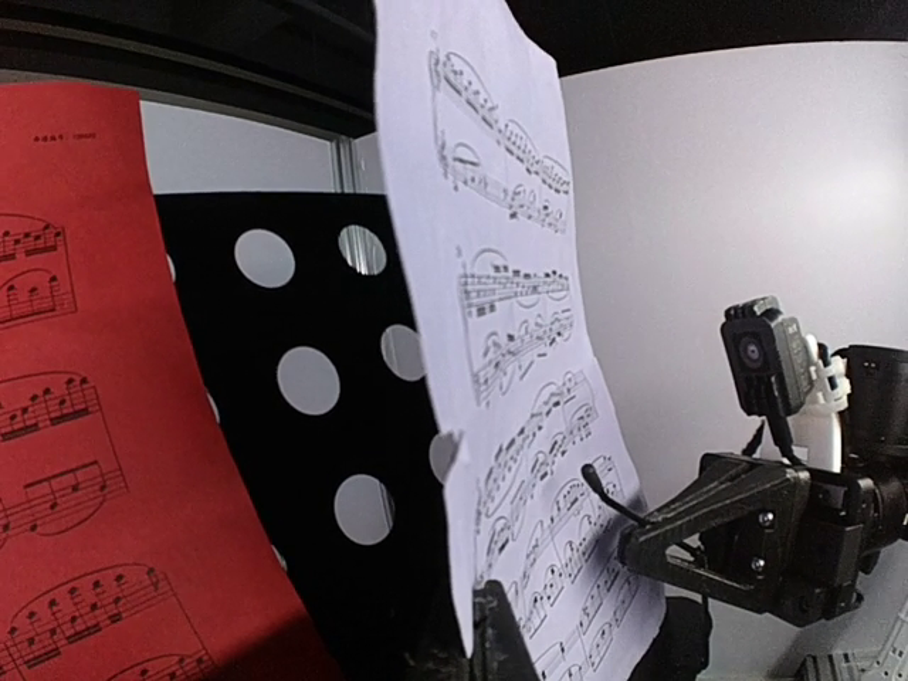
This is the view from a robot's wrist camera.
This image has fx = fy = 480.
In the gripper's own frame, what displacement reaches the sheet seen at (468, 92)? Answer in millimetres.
left 1 mm; up 102 mm; forward 62 mm
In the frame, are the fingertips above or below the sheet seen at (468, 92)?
below
